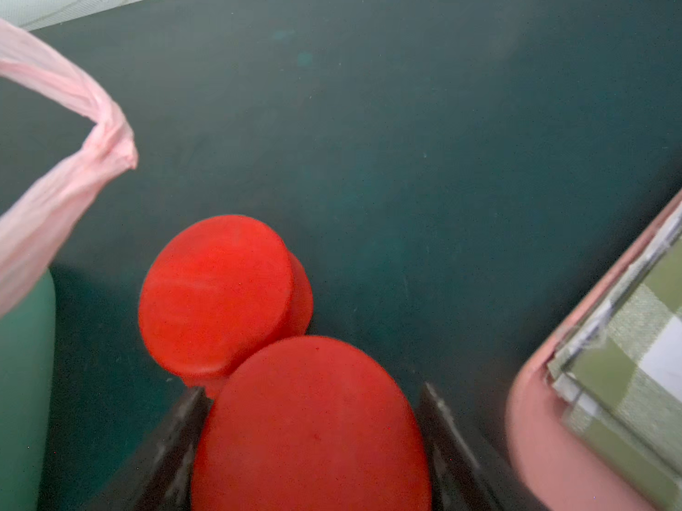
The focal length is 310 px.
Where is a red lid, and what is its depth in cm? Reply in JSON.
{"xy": [311, 438], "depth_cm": 7.7}
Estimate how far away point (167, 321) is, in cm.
11.1
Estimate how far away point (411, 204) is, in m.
0.169
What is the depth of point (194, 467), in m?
0.076
